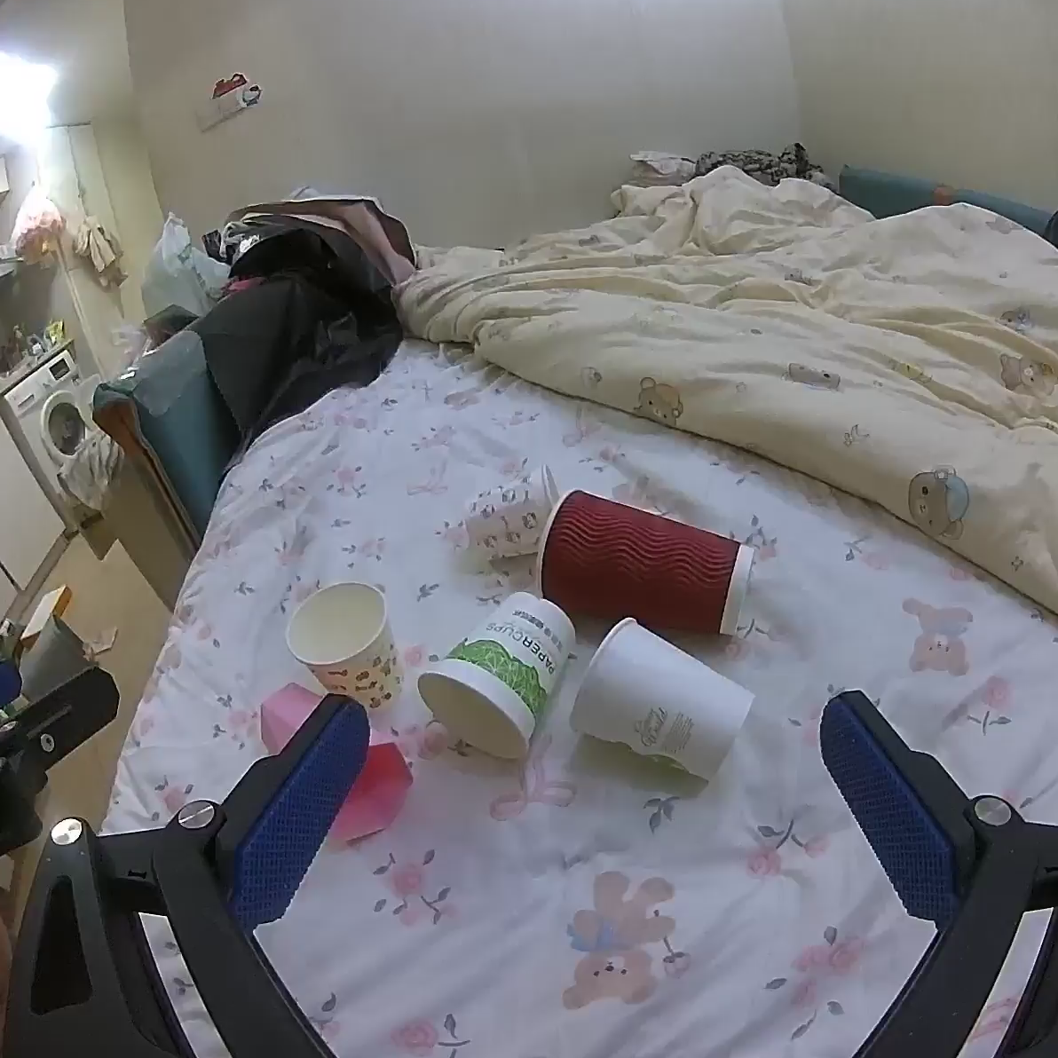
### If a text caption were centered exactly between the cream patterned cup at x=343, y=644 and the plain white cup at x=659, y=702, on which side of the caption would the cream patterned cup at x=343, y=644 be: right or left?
Left.

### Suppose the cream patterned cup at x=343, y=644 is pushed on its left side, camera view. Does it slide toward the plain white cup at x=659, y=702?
Yes.

